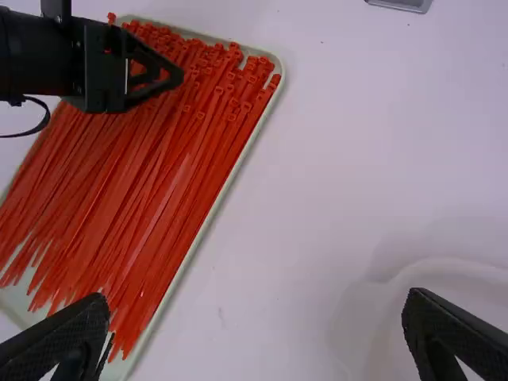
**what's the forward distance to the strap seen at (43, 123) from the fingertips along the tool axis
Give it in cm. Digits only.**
31.6

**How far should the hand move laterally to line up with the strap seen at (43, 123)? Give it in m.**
0.269 left

